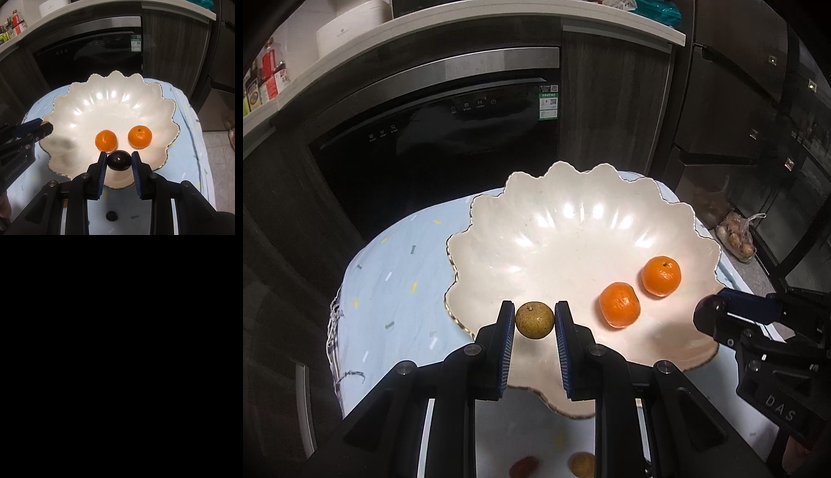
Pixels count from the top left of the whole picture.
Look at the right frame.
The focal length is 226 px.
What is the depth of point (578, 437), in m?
0.150
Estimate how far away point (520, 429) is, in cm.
15.7
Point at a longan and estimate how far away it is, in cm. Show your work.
Location: (535, 319)
Opposite edges: (535, 301), (535, 339)
Apparent size = 339 - 301 = 38 px
Actual size ≈ 2.1 cm
Distance = focal length × actual size / apparent size = 226 × 2.1 / 38 = 12.5 cm
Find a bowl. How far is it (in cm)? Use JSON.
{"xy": [574, 205], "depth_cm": 29.2}
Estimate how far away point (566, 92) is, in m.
0.408
